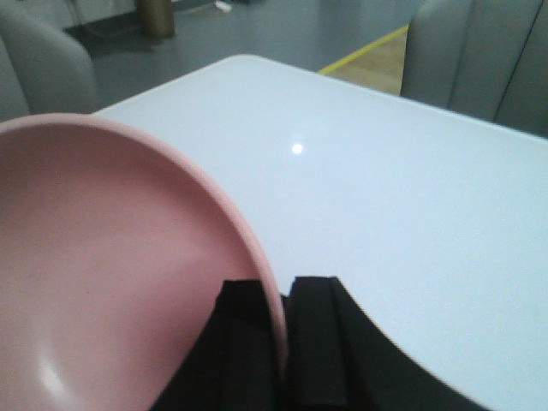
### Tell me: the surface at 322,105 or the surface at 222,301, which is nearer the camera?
The surface at 222,301

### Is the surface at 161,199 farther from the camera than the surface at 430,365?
No

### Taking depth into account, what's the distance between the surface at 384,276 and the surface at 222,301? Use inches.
~12.3 inches

